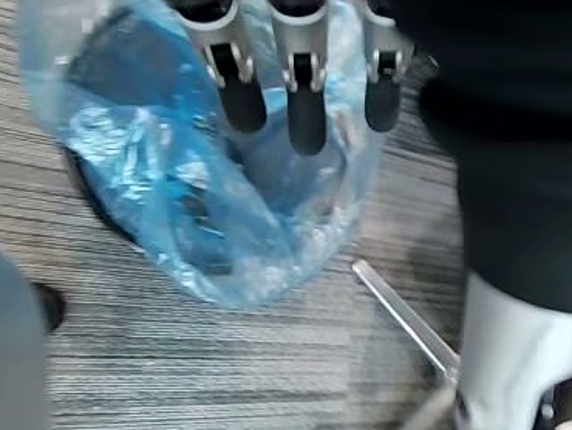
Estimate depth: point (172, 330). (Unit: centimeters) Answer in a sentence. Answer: Along the camera's viewing axis, point (172, 330) is 59.0cm out.
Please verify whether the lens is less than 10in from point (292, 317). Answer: Nope
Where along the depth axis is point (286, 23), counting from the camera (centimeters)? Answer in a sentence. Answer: The camera is separated from point (286, 23) by 12.9cm.
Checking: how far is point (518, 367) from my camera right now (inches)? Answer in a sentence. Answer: The estimated depth of point (518, 367) from the camera is 2.4in.
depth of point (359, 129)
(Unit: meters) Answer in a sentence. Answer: In camera coordinates, point (359, 129) has a depth of 0.392m.
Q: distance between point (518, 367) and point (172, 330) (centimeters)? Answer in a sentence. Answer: Point (518, 367) and point (172, 330) are 56.6cm apart.
